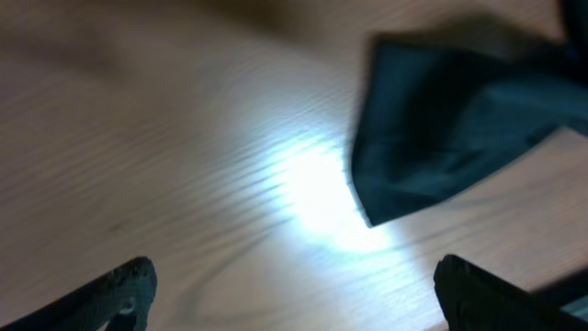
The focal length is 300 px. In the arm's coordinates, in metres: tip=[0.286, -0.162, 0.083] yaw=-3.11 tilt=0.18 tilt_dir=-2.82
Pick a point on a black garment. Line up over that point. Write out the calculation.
Black garment: at (462, 107)
Going straight down, the gripper lands at: (267, 161)
Error right in the picture ≈ 0.117 m
Error up in the picture ≈ 0.031 m
Picture right, in the arm's axes = (cos(yaw), sin(yaw)) = (cos(-3.11), sin(-3.11)) = (-1.000, -0.032)
Picture up, in the arm's axes = (-sin(yaw), cos(yaw)) = (0.032, -1.000)
Move = error right × picture right + error up × picture up = 0.117 × (-1.000, -0.032) + 0.031 × (0.032, -1.000) = (-0.116, -0.035) m
Target = tip + move = (0.286, -0.162) + (-0.116, -0.035) = (0.170, -0.197) m
Length of the move = √((-0.116)² + (-0.035)²) = 0.121 m
Lined up to begin with (within 0.02 m)? 0.121 ≥ 0.02, so no
